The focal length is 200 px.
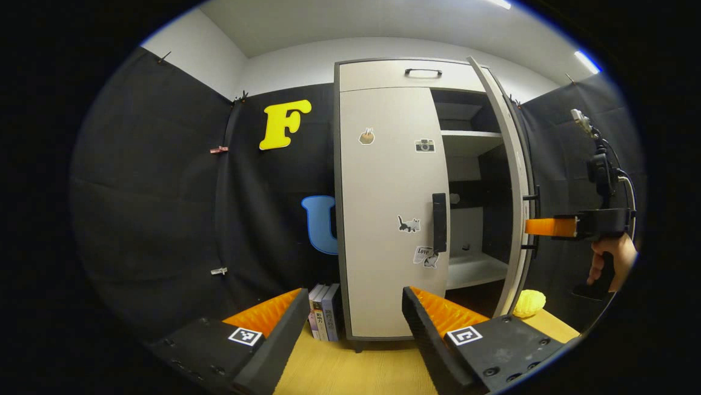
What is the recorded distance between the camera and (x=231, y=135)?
36.19 inches

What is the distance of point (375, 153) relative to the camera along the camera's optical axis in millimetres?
450

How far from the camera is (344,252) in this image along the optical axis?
0.455 meters

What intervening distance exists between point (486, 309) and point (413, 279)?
38.1cm

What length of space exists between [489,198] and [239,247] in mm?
1198

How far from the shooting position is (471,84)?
0.411 meters

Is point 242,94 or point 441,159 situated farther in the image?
point 242,94

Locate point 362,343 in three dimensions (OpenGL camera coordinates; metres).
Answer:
(0.039, -0.632, -0.539)

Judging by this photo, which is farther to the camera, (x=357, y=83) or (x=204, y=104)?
(x=204, y=104)

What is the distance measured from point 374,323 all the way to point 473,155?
772mm

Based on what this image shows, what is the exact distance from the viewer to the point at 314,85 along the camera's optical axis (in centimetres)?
96.7

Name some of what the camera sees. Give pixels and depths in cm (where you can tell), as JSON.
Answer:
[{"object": "shoe cabinet", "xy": [392, 76], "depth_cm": 46.0}, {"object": "table", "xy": [356, 373]}]

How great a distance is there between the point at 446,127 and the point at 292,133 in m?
0.742

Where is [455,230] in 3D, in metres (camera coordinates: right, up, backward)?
(0.421, -0.149, -0.689)

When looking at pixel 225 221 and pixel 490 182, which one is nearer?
pixel 490 182

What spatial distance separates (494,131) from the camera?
0.489 meters

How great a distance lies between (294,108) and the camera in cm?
94.1

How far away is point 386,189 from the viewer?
44.1cm
